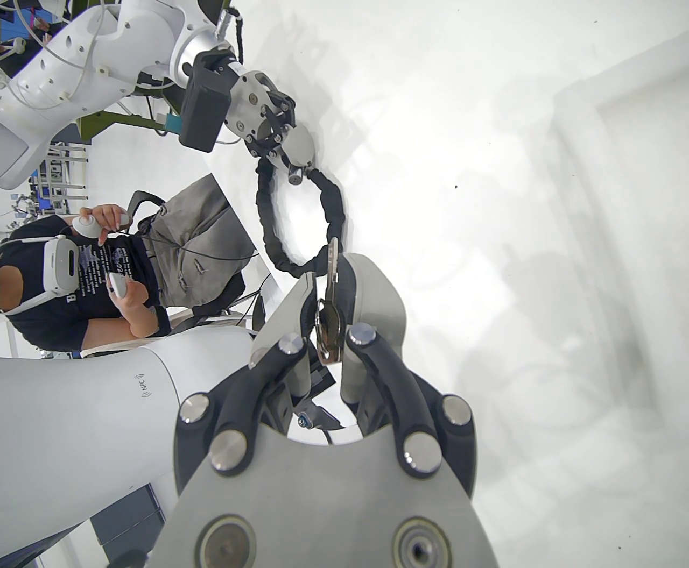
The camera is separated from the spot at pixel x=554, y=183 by 202 mm.
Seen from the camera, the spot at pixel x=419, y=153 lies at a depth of 270 mm.
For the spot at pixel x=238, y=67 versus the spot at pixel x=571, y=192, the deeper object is the spot at pixel x=238, y=67.
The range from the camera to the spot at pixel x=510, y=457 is 257 mm.
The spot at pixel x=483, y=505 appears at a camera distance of 282 mm.
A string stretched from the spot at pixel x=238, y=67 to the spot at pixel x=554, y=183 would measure 350 mm.
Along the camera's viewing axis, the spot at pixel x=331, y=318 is 108 mm out.
